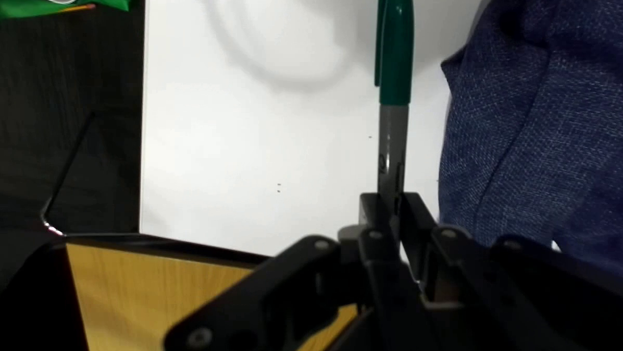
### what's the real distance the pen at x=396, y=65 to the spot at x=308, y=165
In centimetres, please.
27.4 centimetres.

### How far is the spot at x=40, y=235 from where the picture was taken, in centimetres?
153.3 centimetres.

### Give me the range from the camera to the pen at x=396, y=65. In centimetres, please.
15.1 centimetres.

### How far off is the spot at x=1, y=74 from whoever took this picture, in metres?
1.125 metres.

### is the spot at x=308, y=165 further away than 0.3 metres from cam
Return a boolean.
True

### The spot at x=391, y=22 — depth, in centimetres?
14.8 centimetres.

